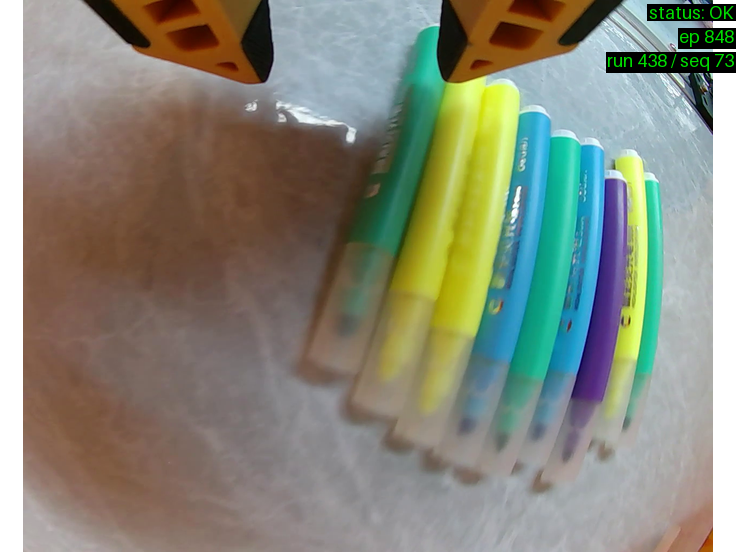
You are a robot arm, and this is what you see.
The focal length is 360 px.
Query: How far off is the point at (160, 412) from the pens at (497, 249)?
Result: Roughly 12.1 cm.
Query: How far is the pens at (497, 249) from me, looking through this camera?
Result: Roughly 11.0 cm.
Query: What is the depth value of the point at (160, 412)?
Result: Roughly 9.4 cm.
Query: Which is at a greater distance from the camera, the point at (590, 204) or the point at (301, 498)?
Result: The point at (590, 204).
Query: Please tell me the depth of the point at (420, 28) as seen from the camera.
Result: Roughly 13.3 cm.
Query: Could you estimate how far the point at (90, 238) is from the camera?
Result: Roughly 9.8 cm.
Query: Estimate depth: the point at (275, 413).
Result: Roughly 10.1 cm.
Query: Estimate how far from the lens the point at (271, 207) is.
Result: Roughly 11.1 cm.
